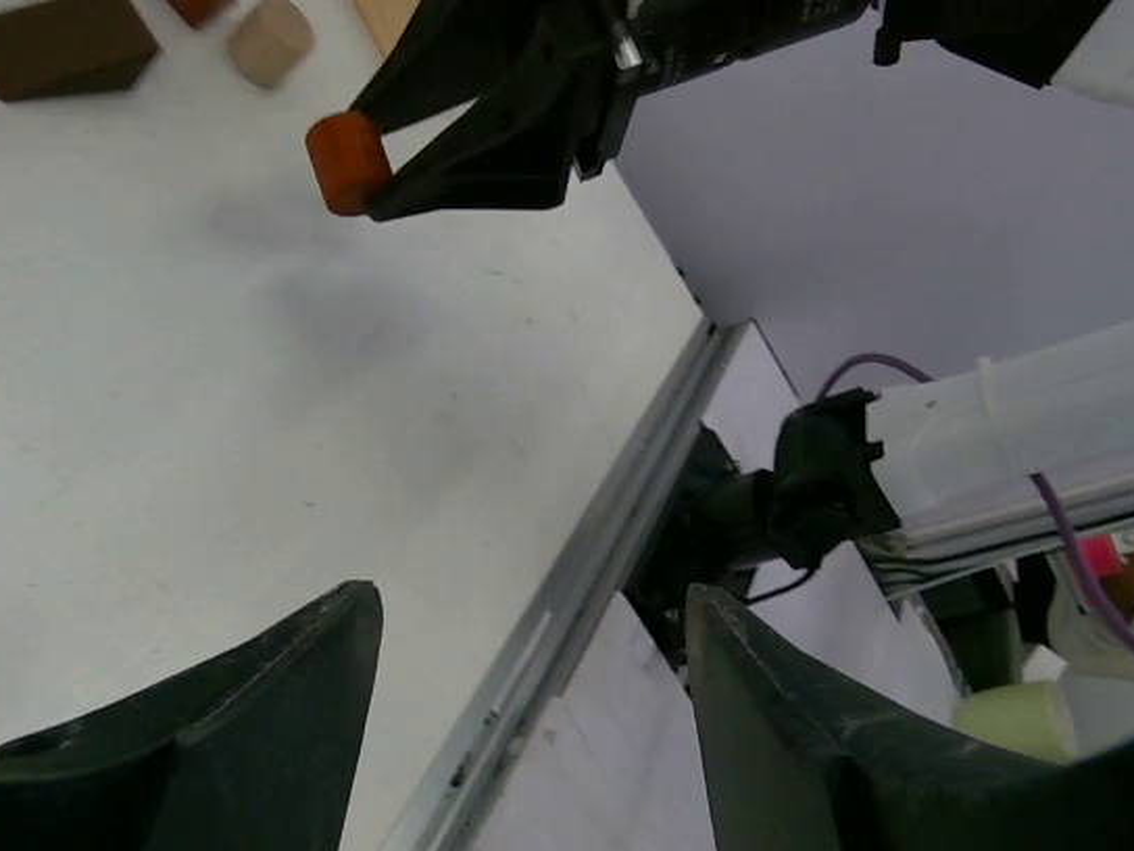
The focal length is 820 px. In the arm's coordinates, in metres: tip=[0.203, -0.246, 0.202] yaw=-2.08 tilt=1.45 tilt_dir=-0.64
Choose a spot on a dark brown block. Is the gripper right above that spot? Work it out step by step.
Dark brown block: pixel (57, 46)
Going straight down, the gripper lands at: (113, 752)
Offset right in the picture ≈ -0.095 m
Offset up in the picture ≈ 0.241 m
Picture right, in the arm's axes = (cos(yaw), sin(yaw)) = (cos(-2.08), sin(-2.08)) = (-0.487, -0.873)
Picture up, in the arm's axes = (-sin(yaw), cos(yaw)) = (0.873, -0.487)
Move = offset right × picture right + offset up × picture up = -0.095 × (-0.487, -0.873) + 0.241 × (0.873, -0.487) = (0.257, -0.034) m
Target = tip + move = (0.203, -0.246) + (0.257, -0.034) = (0.460, -0.280) m
Distance to move = √(0.257² + (-0.034)²) = 0.259 m
Lined up (within 0.02 m)? 0.259 ≥ 0.02, so no
